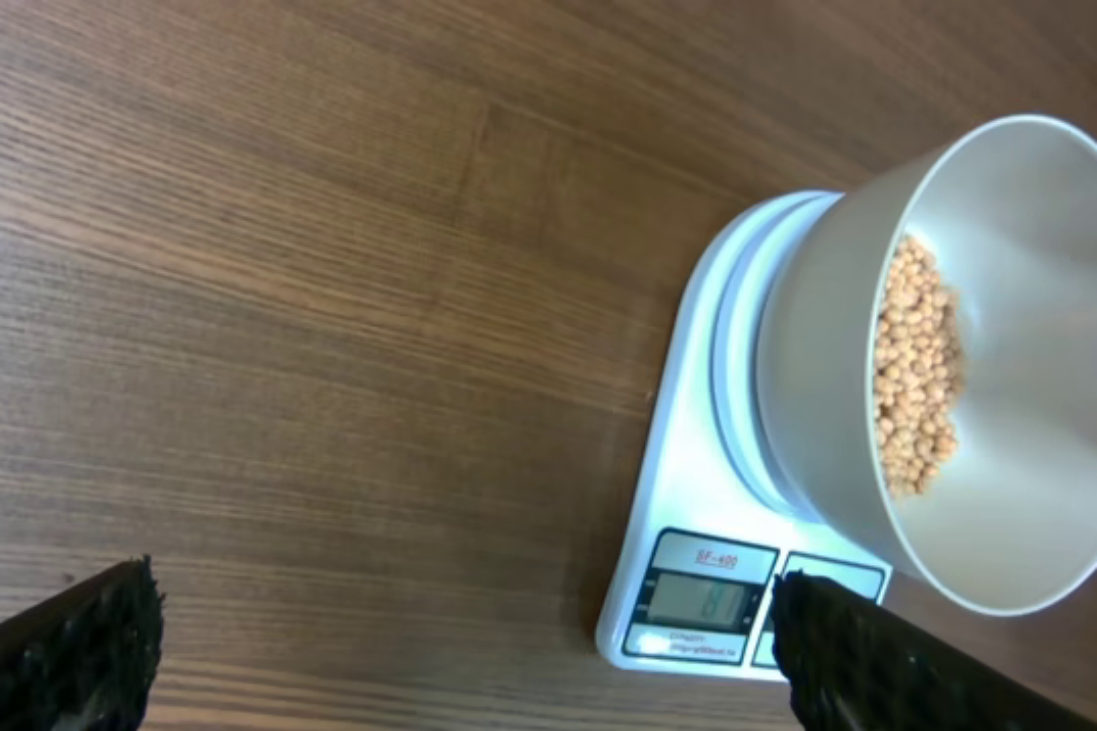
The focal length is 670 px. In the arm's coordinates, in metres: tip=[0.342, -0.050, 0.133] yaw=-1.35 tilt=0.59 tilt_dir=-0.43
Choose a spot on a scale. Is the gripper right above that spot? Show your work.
Scale: pixel (724, 527)
Where the gripper would land: (323, 466)
Gap right in the image ~ 0.158 m
Gap up in the image ~ -0.028 m
Image right, in the arm's axes = (cos(yaw), sin(yaw)) = (cos(-1.35), sin(-1.35)) = (0.219, -0.976)
Image up, in the arm's axes = (-sin(yaw), cos(yaw)) = (0.976, 0.219)
Move = gap right * image right + gap up * image up = 0.158 * (0.219, -0.976) + (-0.028) * (0.976, 0.219) = (0.007, -0.160) m
Goal = tip + move = (0.342, -0.050) + (0.007, -0.160) = (0.349, -0.210) m
Length of the move = sqrt(0.007**2 + (-0.160)**2) = 0.160 m
Lined up (within 0.02 m)? 0.160 >= 0.02, so no
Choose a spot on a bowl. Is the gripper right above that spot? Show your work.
Bowl: pixel (1016, 203)
Where the gripper would land: (323, 466)
Gap right in the image ~ 0.255 m
Gap up in the image ~ 0.103 m
Image right, in the arm's axes = (cos(yaw), sin(yaw)) = (cos(-1.35), sin(-1.35)) = (0.219, -0.976)
Image up, in the arm's axes = (-sin(yaw), cos(yaw)) = (0.976, 0.219)
Move = gap right * image right + gap up * image up = 0.255 * (0.219, -0.976) + 0.103 * (0.976, 0.219) = (0.156, -0.226) m
Goal = tip + move = (0.342, -0.050) + (0.156, -0.226) = (0.498, -0.276) m
Length of the move = sqrt(0.156**2 + (-0.226)**2) = 0.275 m
Lined up (within 0.02 m)? 0.275 >= 0.02, so no
